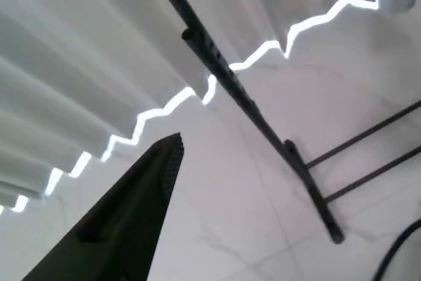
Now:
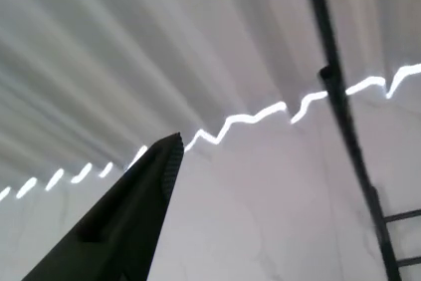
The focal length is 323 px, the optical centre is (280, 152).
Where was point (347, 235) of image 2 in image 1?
[278, 190]
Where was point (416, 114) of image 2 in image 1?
[313, 66]
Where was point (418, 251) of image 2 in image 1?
[340, 185]
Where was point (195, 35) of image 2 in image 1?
[74, 36]
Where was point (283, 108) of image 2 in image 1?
[192, 92]
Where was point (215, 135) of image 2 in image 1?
[129, 136]
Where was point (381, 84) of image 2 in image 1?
[277, 46]
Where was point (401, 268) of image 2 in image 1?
[329, 203]
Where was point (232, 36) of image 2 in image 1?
[114, 29]
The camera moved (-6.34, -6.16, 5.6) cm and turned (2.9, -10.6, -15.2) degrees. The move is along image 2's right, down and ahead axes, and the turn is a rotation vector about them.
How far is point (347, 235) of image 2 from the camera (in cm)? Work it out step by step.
In image 1: (278, 190)
Lens distortion: small
Without the rotation = (278, 190) rotated by (-2.9, 10.6, 15.2) degrees = (325, 213)
Disparity in x = 325 - 347 = -22 px
Pixels from centre = 325 - 280 = 45 px
Depth = (focal length * move right - pixels from centre * move ahead) / disparity = (323 * (-6.34) - 45 * 5.6) / (-22) = (-2047.82 - 252) / (-22) = -2299.82 / (-22) = 104.5 cm
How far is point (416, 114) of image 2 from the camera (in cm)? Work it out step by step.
In image 1: (313, 66)
Lens distortion: small
Without the rotation = (313, 66) rotated by (-2.9, 10.6, 15.2) degrees = (394, 100)
Disparity in x = 394 - 416 = -22 px
Pixels from centre = 394 - 280 = 114 px
Depth = (focal length * move right - pixels from centre * move ahead) / disparity = (323 * (-6.34) - 114 * 5.6) / (-22) = (-2047.82 - 638.4) / (-22) = -2686.22 / (-22) = 122.1 cm
